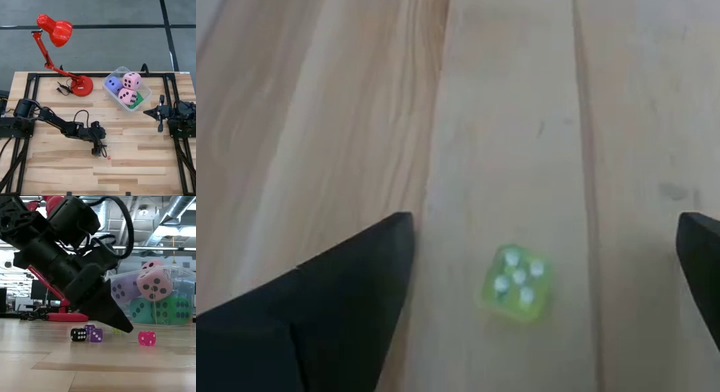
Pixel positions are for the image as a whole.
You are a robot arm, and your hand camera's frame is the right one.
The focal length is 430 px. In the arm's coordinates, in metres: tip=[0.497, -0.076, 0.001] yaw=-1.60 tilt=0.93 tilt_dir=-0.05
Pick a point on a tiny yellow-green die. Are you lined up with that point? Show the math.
Tiny yellow-green die: pixel (516, 282)
Spot straight below the gripper: (550, 237)
Offset right in the picture ≈ -0.009 m
Offset up in the picture ≈ -0.014 m
Picture right, in the arm's axes = (cos(yaw), sin(yaw)) = (cos(-1.60), sin(-1.60)) = (-0.029, -1.000)
Picture up, in the arm's axes = (-sin(yaw), cos(yaw)) = (1.000, -0.029)
Move = offset right * picture right + offset up * picture up = -0.009 * (-0.029, -1.000) + (-0.014) * (1.000, -0.029) = (-0.014, 0.009) m
New position = tip + move = (0.497, -0.076) + (-0.014, 0.009) = (0.483, -0.067) m
Distance to move = sqrt((-0.014)^2 + 0.009^2) = 0.017 m
Lined up (within 0.02 m)? 0.017 < 0.02, so yes
